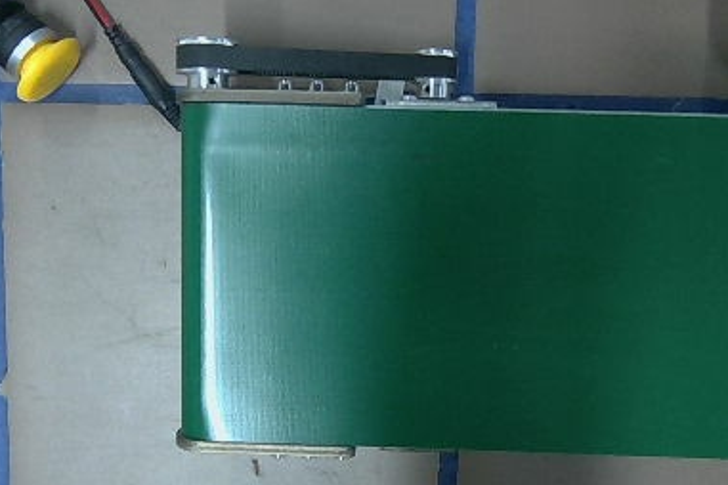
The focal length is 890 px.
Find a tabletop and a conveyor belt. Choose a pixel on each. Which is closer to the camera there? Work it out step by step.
Tabletop: pixel (96, 384), depth ~ 46.8 cm
Conveyor belt: pixel (553, 279), depth ~ 37.8 cm
Depths: 37.8 < 46.8
Closer to the camera: conveyor belt
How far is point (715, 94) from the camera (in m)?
0.433
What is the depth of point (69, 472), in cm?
47.6
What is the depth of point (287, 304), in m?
0.383
